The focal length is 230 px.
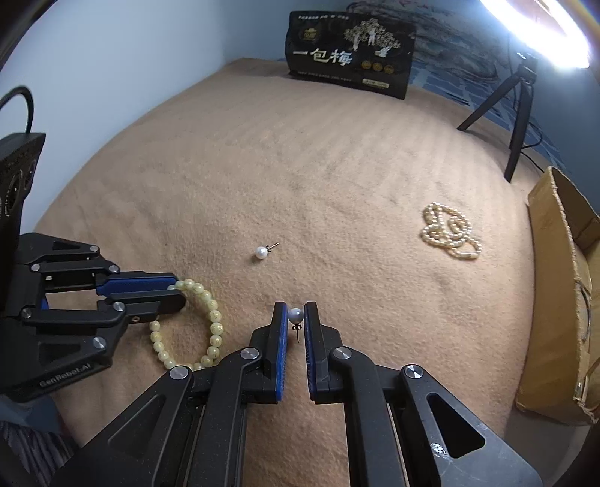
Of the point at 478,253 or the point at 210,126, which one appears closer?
the point at 478,253

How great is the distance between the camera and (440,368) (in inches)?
4.25

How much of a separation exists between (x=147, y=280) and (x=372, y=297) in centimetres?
14.6

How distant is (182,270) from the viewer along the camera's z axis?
0.520ft

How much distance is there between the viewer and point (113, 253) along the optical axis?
0.570 feet

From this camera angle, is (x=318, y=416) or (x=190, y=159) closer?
(x=318, y=416)

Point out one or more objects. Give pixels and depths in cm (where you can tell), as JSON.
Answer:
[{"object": "cardboard box", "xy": [563, 292]}, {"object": "pale green bead bracelet", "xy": [213, 318]}, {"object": "tripod", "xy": [521, 113]}, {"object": "pearl necklace", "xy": [450, 235]}, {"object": "pearl stud earring", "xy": [296, 315], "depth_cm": 12.3}]

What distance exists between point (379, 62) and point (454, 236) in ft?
1.085

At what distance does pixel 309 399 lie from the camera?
0.357 ft

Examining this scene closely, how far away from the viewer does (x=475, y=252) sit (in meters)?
0.145

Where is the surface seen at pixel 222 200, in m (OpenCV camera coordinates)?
(-0.063, -0.042, 0.191)

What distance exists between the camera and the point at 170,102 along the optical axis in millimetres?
371

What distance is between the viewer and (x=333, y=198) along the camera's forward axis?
184 millimetres

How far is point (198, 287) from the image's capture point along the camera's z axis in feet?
0.467

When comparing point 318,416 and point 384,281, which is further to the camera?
point 384,281

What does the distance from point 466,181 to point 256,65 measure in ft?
1.761

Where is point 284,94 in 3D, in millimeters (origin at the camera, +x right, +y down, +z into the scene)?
(-18, -253, 317)

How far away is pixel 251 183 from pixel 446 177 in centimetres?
20.0
